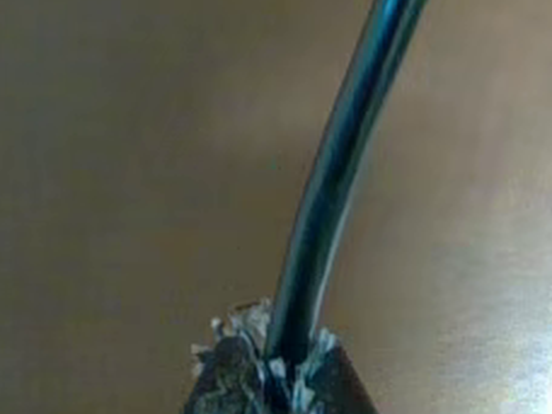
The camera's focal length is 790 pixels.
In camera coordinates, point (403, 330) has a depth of 14 cm.
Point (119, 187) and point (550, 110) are 8 cm apart.
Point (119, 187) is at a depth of 15 cm.
